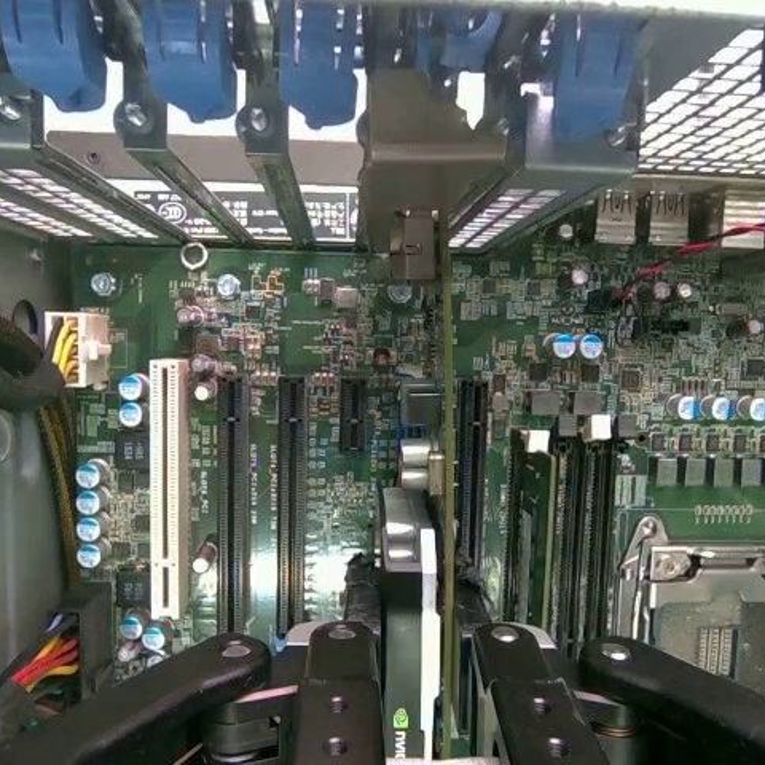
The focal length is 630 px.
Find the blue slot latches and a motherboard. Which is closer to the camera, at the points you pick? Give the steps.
Blue slot latches: at (190, 62), depth: about 9.0 cm
Motherboard: at (333, 335), depth: about 21.5 cm
Comparison: 9.0 < 21.5
Answer: blue slot latches
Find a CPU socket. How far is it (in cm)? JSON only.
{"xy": [716, 608], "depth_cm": 22.8}
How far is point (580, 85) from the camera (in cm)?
9.5
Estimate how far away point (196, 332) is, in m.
0.21
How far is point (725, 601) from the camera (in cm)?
22.8
